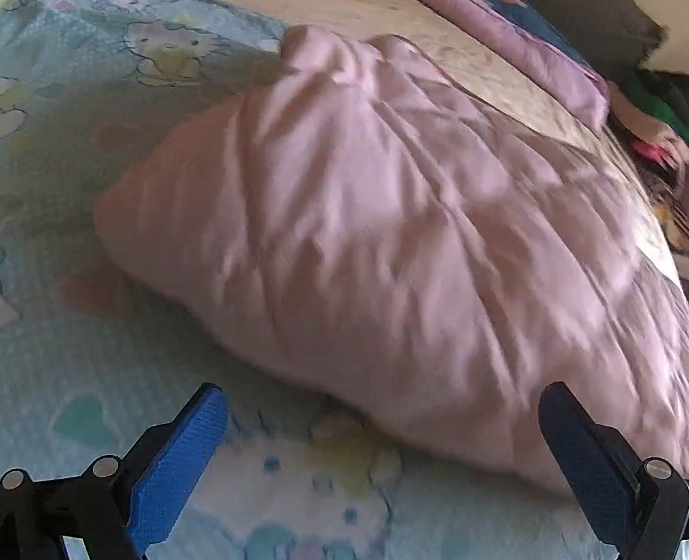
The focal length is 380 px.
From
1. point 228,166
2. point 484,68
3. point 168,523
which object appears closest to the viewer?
point 168,523

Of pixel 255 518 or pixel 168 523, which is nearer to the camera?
pixel 168 523

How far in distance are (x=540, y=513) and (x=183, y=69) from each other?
41.8 cm

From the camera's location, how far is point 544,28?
863 mm

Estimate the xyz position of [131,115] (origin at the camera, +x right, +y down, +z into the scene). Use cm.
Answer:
(-14.6, -11.0, 21.2)

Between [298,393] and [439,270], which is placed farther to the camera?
[298,393]

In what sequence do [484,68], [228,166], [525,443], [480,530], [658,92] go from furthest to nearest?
[658,92] > [484,68] > [480,530] > [525,443] > [228,166]

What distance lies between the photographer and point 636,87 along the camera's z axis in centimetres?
121.8

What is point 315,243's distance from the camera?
11.0 centimetres

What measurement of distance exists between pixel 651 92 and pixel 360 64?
1.791 meters

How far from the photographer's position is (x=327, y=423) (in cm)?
17.4

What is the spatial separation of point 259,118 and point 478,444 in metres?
0.145

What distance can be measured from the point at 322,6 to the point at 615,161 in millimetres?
940

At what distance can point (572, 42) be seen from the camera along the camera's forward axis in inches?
50.10

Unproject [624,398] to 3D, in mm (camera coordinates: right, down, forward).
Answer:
(128, 55, 136)

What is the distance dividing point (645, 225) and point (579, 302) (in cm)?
85.1

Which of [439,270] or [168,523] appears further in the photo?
[439,270]

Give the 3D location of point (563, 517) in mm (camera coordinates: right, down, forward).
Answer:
(150, 169, 198)

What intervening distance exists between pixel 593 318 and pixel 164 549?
208 millimetres

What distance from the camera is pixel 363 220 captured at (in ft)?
0.386

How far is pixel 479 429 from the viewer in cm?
13.2

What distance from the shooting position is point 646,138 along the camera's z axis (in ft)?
3.638

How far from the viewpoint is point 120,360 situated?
145mm
